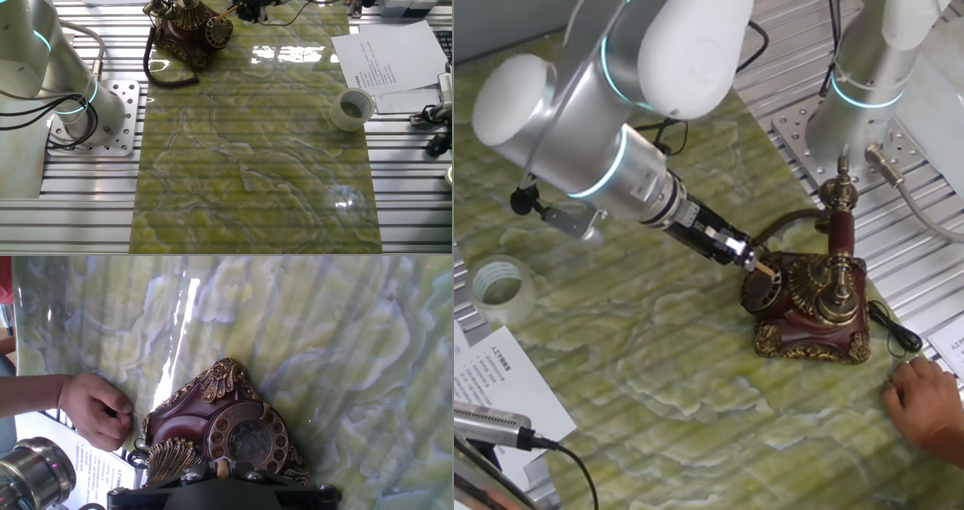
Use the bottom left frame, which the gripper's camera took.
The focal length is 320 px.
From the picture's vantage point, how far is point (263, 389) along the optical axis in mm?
382

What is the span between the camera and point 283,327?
1.143 ft

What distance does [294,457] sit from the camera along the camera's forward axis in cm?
36.0

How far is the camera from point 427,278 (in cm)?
27.8

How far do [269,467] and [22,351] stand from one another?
49.9cm

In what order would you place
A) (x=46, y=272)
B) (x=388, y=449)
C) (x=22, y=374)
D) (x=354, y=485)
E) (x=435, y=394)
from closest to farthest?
(x=435, y=394)
(x=388, y=449)
(x=354, y=485)
(x=46, y=272)
(x=22, y=374)

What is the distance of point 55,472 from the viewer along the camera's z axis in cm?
23.5

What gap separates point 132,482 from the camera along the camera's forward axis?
0.543 meters

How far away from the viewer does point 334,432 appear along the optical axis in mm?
359

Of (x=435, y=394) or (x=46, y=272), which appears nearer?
(x=435, y=394)

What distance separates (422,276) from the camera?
11.00 inches

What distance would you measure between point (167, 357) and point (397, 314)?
0.278 meters

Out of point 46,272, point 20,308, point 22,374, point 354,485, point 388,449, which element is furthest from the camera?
point 22,374

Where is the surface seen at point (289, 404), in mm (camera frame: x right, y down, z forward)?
(72, 30, 374)

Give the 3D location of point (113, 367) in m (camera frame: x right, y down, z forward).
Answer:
(-0.173, -0.020, 0.486)

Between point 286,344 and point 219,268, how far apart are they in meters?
0.114

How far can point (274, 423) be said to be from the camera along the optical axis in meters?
0.320

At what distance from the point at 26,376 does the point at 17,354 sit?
13.0cm

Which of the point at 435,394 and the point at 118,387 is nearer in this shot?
the point at 435,394

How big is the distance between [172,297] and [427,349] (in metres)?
0.285

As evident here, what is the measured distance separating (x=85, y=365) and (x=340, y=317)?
393 millimetres

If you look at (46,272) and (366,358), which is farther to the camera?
(46,272)

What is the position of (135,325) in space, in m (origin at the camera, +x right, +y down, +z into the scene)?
(-0.129, -0.075, 0.443)
